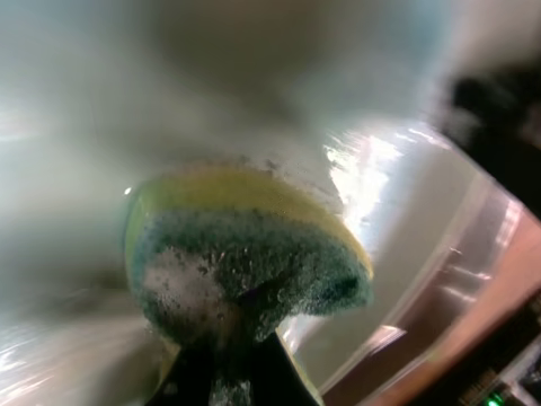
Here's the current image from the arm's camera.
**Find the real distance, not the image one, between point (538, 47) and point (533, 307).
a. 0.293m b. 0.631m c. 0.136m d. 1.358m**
a. 0.293m

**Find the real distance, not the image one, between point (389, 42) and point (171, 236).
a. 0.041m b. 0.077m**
b. 0.077m

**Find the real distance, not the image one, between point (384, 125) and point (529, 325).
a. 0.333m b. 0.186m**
a. 0.333m

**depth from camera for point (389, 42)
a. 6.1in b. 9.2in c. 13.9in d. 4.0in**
d. 4.0in

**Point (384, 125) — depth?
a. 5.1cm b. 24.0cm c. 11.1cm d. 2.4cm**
c. 11.1cm

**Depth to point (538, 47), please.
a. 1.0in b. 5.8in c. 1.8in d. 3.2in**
b. 5.8in

